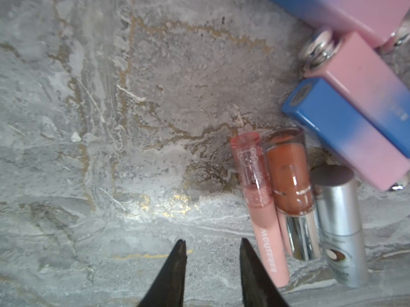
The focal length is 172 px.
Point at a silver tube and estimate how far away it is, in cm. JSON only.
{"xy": [340, 221], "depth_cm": 10.5}
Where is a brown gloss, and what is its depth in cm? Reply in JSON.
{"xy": [289, 183], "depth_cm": 9.8}
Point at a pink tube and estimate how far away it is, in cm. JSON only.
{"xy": [260, 202], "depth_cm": 10.4}
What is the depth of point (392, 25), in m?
0.073
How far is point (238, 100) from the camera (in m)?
0.102
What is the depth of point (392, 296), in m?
0.147
